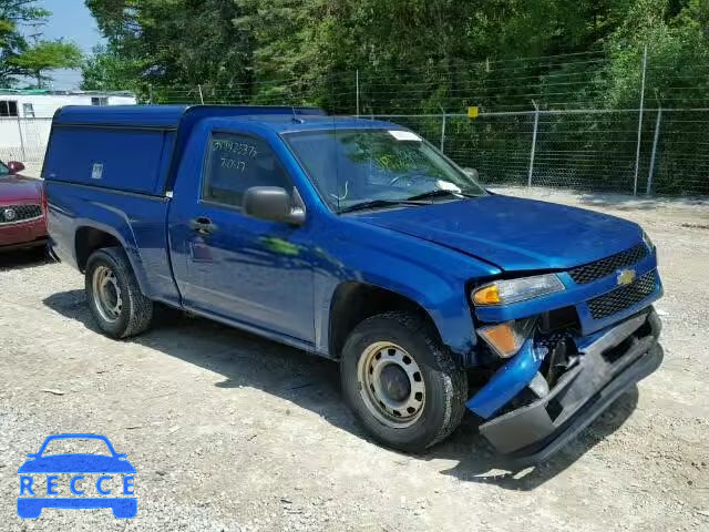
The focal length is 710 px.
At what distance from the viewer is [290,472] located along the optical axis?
3854mm

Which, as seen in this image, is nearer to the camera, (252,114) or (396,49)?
(252,114)

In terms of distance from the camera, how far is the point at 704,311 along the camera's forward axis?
645 centimetres

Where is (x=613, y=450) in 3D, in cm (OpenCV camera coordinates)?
(146, 104, 402)

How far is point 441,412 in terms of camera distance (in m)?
3.75

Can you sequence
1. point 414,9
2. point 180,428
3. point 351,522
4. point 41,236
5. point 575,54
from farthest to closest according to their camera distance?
point 414,9
point 575,54
point 41,236
point 180,428
point 351,522

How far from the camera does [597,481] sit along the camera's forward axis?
370cm

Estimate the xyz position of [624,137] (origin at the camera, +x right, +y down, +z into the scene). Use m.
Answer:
(6.02, -2.85, 15.85)

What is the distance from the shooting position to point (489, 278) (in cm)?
352

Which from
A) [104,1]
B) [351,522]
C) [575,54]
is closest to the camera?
[351,522]

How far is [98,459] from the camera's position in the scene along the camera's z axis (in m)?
4.05

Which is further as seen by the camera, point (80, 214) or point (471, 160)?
point (471, 160)

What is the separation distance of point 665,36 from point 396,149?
13.4 metres

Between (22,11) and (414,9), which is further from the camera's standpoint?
(22,11)

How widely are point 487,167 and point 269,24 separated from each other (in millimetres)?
12162

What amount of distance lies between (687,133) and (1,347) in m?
13.7

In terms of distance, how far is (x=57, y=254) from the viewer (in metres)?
6.91

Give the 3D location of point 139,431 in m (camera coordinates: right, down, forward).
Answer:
(-1.33, 1.02, 4.39)

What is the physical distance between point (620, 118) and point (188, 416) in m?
13.9

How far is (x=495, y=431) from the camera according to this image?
3525 mm

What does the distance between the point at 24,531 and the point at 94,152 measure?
148 inches

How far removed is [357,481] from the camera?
374 cm

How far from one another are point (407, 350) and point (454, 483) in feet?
2.40
